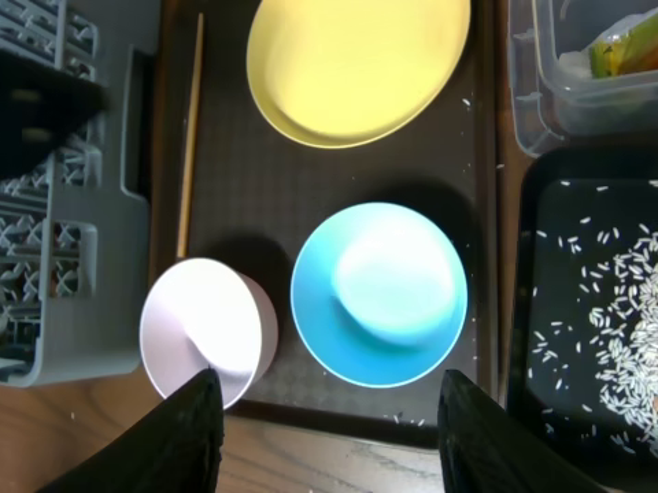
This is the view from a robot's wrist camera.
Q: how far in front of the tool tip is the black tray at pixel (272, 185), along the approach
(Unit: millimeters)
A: Something like 300 mm.
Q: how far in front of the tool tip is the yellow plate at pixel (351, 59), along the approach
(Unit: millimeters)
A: Something like 320 mm.
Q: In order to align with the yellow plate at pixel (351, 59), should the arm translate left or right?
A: I'd say right.
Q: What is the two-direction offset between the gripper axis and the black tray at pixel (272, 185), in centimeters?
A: It's 4.8 cm left and 4.2 cm down in the gripper's frame.
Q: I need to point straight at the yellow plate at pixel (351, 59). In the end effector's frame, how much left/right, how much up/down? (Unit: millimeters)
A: Go 19 mm right and 58 mm up.
